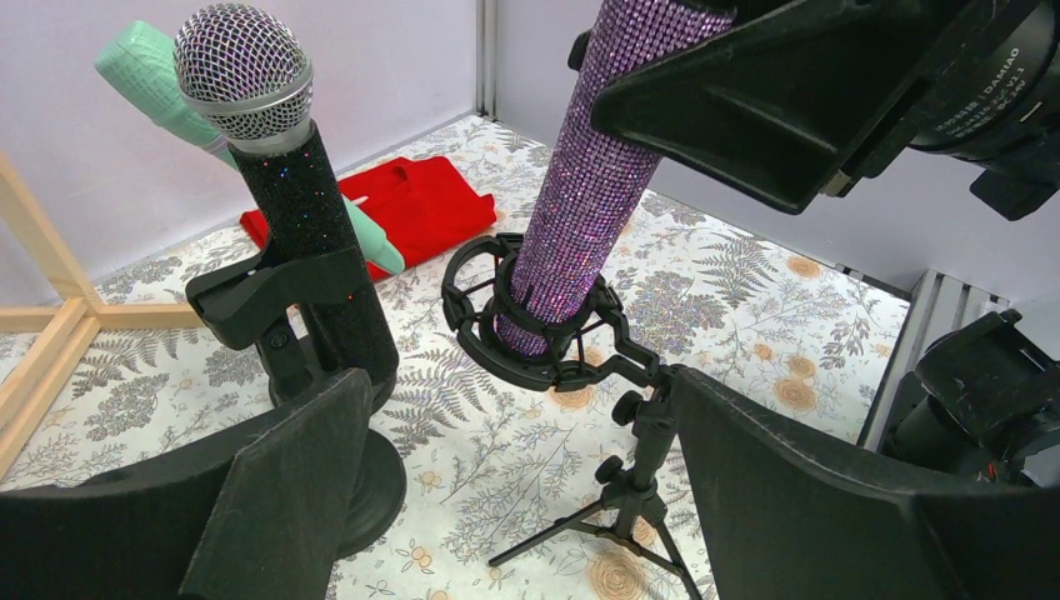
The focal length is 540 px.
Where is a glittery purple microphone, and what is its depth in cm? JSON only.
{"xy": [601, 169], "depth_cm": 19.2}
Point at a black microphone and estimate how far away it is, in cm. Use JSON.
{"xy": [244, 68], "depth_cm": 20.1}
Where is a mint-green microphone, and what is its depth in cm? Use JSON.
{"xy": [134, 61], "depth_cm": 27.8}
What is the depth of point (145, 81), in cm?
28.3
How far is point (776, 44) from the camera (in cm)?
15.3
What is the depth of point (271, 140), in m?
0.225
